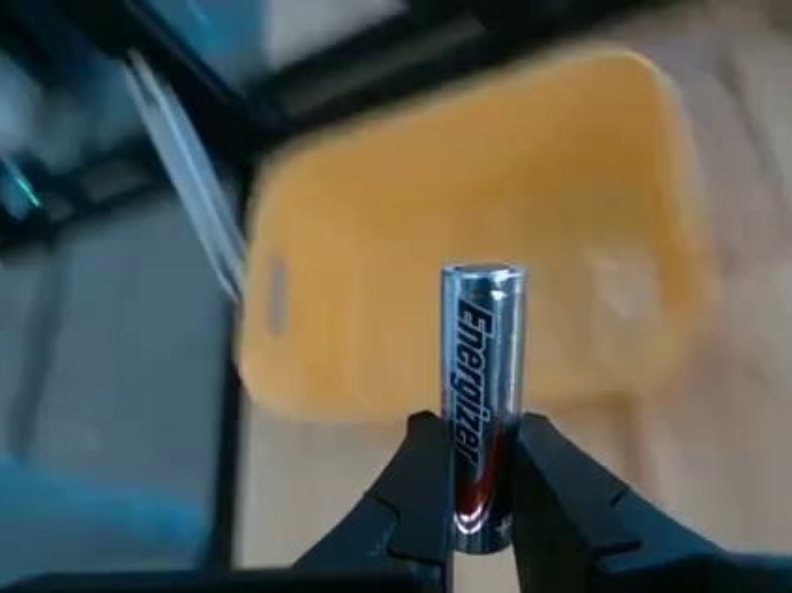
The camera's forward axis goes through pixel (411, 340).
**Question:** What are the coordinates, in meters, of the silver-and-black battery in a camera-centered frame with axes x right, y down, z forward?
**Answer:** (0.008, -0.007, 0.090)

